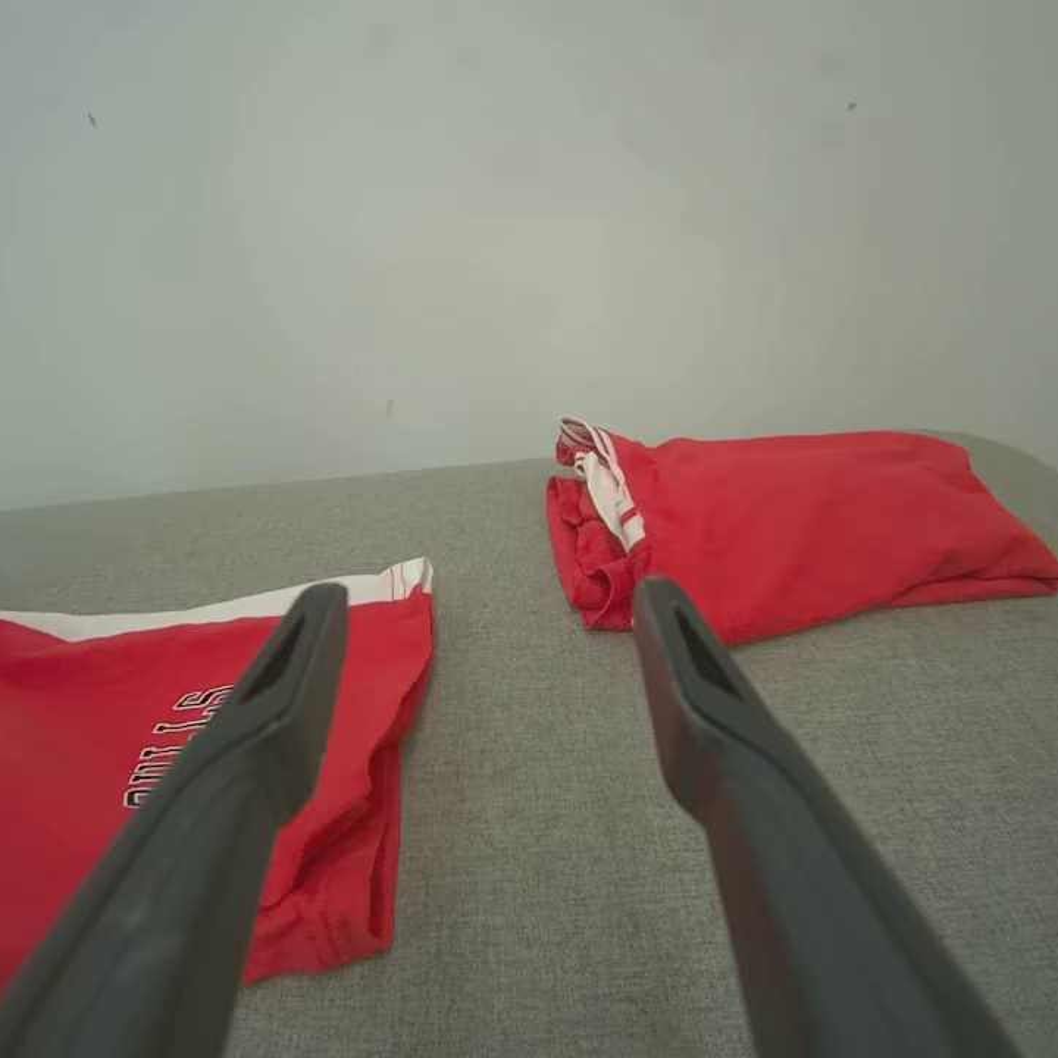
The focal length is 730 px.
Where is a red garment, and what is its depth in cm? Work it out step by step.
Position in the image: (805, 531)
Endpoints: (550, 527), (1046, 547)
Size in pixels = √((1046 − 550)² + (547 − 527)²) = 496 px
True size ≈ 21.6 cm
Depth = focal length × true size ÷ size in pixels = 730 × 21.6 ÷ 496 = 31.8 cm
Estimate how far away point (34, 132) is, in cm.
50.9
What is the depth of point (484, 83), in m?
0.50
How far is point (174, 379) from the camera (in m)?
0.59
